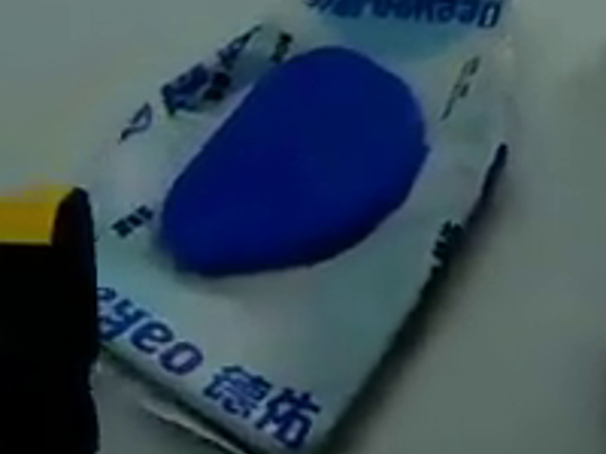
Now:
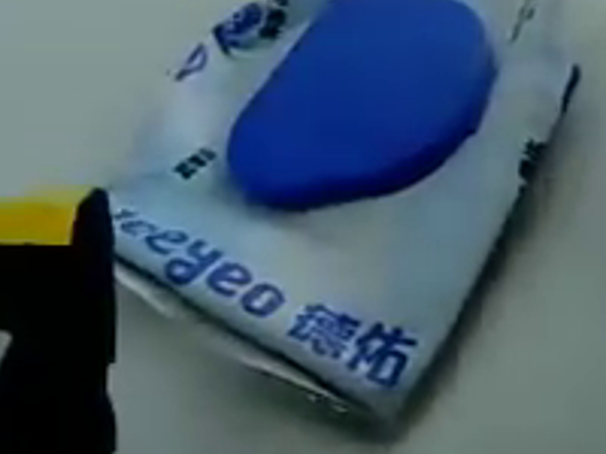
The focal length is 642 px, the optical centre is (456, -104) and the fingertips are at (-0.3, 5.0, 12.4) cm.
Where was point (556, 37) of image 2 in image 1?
[487, 115]
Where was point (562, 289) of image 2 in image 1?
[470, 364]
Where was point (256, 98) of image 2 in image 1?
[194, 161]
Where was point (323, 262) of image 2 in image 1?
[241, 327]
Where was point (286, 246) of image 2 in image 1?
[206, 310]
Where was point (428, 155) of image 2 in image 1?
[353, 228]
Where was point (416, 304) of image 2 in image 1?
[326, 371]
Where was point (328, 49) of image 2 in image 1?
[267, 116]
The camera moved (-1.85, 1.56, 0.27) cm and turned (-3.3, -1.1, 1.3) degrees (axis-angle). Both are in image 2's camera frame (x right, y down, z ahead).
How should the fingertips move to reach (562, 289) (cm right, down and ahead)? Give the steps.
Same point in image 1: (470, 364)
Lens distortion: too large to triangulate
Depth ≈ 14.7 cm
Right of the camera ≈ 2.8 cm
Down from the camera ≈ 10.5 cm
Offset = (right, down, depth) - fingertips = (2.8, 10.5, 14.7) - (-0.3, 5.0, 12.4) = (3.1, 5.5, 2.3) cm
Between the fingers? no
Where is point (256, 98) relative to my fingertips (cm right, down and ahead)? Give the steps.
Same point in image 1: (194, 161)
Lens distortion: too large to triangulate
Depth ≈ 19.5 cm
Right of the camera ≈ -6.5 cm
Down from the camera ≈ 6.6 cm
Offset = (right, down, depth) - fingertips = (-6.5, 6.6, 19.5) - (-0.3, 5.0, 12.4) = (-6.2, 1.6, 7.1) cm
Between the fingers? no
